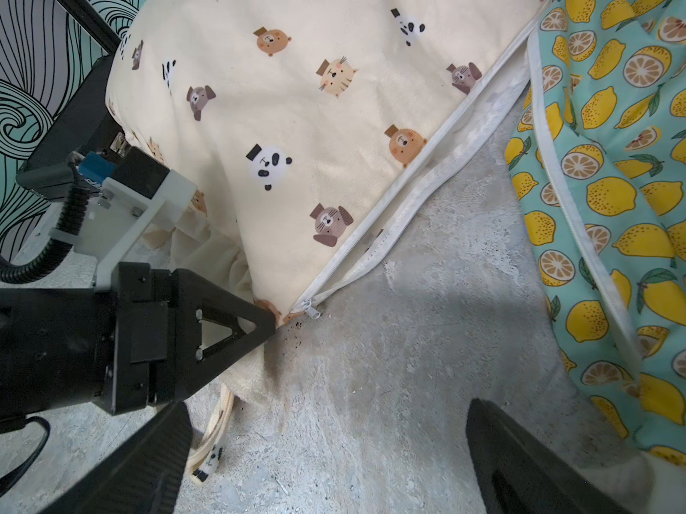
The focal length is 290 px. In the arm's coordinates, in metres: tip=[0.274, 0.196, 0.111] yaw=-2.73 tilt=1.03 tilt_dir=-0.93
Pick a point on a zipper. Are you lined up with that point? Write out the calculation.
Zipper: pixel (416, 195)
Spot straight below the gripper: (382, 428)
Offset right in the image ≈ 0.047 m
Offset up in the image ≈ 0.157 m
Image right, in the arm's axes = (cos(yaw), sin(yaw)) = (cos(-2.73), sin(-2.73)) = (-0.916, -0.400)
Image up, in the arm's axes = (-sin(yaw), cos(yaw)) = (0.400, -0.916)
Move = offset right · image right + offset up · image up = 0.047 · (-0.916, -0.400) + 0.157 · (0.400, -0.916) = (0.020, -0.163) m
Goal = tip + move = (0.274, 0.196) + (0.020, -0.163) = (0.294, 0.033) m
Distance to move = √(0.020² + (-0.163)²) = 0.164 m
Lined up (within 0.02 m)? 0.164 ≥ 0.02, so no
